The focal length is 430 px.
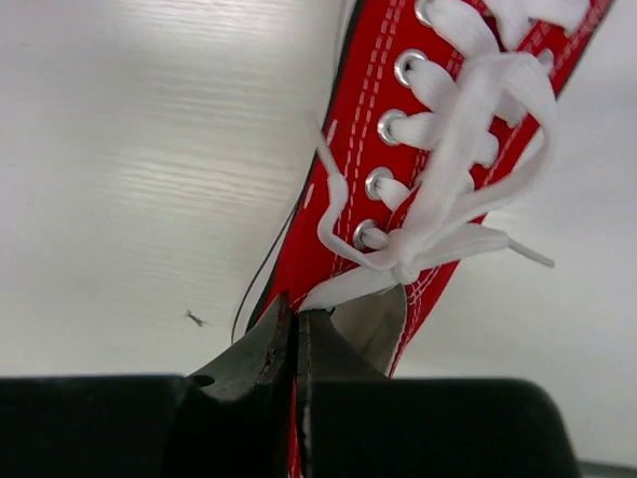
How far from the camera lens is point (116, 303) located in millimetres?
254

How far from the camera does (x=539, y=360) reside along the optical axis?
25.0 cm

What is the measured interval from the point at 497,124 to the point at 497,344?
15.6 cm

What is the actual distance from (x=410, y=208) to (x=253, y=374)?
0.246ft

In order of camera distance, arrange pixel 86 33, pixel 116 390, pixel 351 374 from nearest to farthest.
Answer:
pixel 116 390, pixel 351 374, pixel 86 33

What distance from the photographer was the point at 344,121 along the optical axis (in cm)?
13.1

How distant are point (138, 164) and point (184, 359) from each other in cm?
12.5

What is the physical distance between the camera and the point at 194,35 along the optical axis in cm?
19.5

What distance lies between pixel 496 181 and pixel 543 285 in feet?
0.397

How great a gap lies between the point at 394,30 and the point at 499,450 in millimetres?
121

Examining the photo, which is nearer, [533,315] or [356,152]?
[356,152]

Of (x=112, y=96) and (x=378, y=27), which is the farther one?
(x=112, y=96)

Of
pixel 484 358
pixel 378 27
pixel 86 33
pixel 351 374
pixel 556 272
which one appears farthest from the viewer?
pixel 484 358

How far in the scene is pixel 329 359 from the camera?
3.32 inches

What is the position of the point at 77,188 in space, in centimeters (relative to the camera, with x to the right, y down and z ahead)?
(-13.0, -2.7, 22.7)

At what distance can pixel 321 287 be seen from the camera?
128mm

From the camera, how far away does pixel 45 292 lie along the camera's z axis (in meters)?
0.254

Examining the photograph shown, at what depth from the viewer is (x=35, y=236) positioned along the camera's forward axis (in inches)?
9.43

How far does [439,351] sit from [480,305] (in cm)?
3.7

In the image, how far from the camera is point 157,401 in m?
0.032

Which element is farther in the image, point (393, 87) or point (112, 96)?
point (112, 96)

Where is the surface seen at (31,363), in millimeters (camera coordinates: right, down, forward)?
(-189, 82, 276)

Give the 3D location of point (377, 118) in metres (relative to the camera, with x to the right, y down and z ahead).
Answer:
(0.018, -0.037, 0.130)
